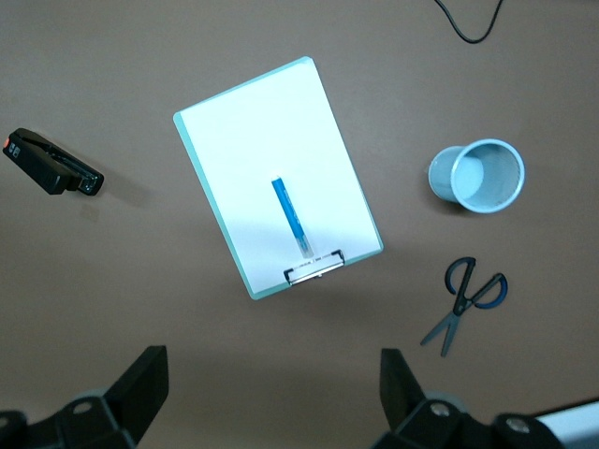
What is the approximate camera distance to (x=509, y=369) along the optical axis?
22.50 inches

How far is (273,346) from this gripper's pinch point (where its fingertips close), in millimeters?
440

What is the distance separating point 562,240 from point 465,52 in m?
0.315

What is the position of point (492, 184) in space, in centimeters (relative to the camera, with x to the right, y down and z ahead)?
(26.2, -5.7, 49.5)

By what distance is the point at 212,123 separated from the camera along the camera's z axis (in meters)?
0.537

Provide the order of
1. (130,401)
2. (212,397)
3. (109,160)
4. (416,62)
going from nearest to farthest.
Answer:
(130,401)
(416,62)
(109,160)
(212,397)

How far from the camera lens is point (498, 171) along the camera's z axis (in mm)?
480

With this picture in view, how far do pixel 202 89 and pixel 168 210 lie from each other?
0.190 meters

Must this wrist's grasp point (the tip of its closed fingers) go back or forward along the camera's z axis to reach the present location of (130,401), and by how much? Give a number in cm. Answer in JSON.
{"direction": "back", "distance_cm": 4.7}

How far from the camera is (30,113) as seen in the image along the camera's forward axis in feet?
1.793

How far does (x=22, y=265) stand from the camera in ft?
1.903

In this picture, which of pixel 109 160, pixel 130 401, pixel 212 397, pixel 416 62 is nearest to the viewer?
pixel 130 401

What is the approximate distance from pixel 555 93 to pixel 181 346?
68.5cm

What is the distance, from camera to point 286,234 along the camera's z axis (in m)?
0.553

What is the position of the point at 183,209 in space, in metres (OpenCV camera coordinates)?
(-0.182, -0.027, 0.558)

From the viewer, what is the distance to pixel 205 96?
53.3 centimetres

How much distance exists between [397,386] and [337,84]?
480mm

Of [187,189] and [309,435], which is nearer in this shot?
[187,189]

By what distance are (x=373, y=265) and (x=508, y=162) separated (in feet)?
0.756

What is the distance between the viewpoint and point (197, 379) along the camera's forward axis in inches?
23.41

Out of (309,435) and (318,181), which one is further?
(309,435)

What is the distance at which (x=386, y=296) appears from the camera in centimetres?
56.3

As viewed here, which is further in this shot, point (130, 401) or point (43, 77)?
point (43, 77)

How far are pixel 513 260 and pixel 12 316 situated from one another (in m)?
0.807

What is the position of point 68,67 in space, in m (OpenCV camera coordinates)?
(-0.348, -0.237, 0.535)

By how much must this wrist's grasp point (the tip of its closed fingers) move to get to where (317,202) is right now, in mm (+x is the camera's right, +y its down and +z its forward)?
(35, -95, 382)

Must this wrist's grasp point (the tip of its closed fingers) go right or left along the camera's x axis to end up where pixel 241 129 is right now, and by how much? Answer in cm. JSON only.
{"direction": "left", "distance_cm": 7.9}
